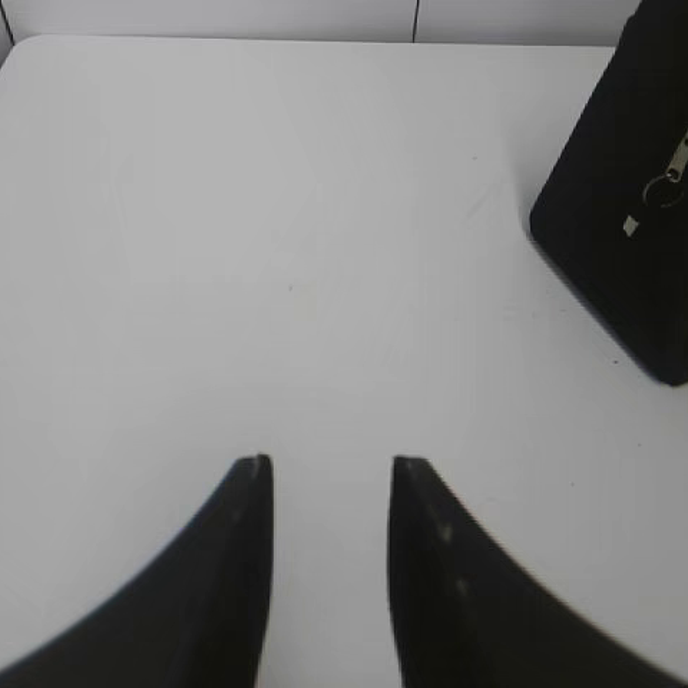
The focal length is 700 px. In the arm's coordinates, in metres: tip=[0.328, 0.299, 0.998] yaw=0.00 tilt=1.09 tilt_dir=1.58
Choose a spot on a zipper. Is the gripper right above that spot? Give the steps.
Zipper: at (680, 154)
Spot straight below the gripper: below the picture
Gap right in the picture: about 0.185 m
Gap up in the picture: about 0.265 m
Picture right, in the arm's axes = (cos(yaw), sin(yaw)) = (cos(0.00), sin(0.00)) = (1.000, 0.000)
Picture up, in the arm's axes = (-sin(yaw), cos(yaw)) = (0.000, 1.000)
Move = gap right * picture right + gap up * picture up = 0.185 * (1.000, 0.000) + 0.265 * (0.000, 1.000) = (0.185, 0.265) m
New position = tip + move = (0.328, 0.299) + (0.185, 0.265) = (0.513, 0.564) m
Length of the move = sqrt(0.185^2 + 0.265^2) = 0.323 m
Lined up (within 0.02 m)? 0.323 >= 0.02, so no
